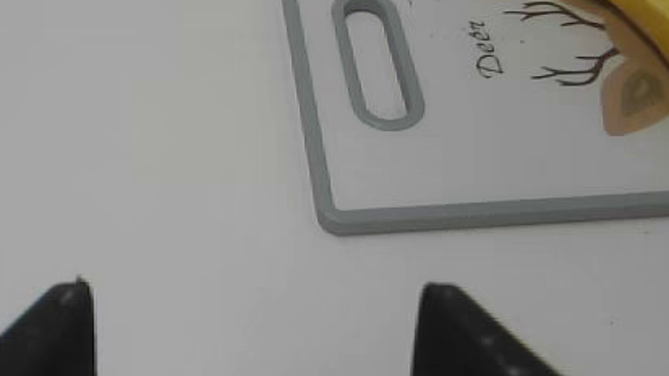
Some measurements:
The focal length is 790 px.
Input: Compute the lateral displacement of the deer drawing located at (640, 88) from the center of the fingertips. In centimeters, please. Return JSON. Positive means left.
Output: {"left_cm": -21.8}
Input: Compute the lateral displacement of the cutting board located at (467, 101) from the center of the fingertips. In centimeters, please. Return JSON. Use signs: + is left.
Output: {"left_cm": -12.1}
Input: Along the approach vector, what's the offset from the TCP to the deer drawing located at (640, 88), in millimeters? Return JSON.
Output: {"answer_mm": 324}
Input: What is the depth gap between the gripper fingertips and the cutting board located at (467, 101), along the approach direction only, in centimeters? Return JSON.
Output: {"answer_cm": 31.5}
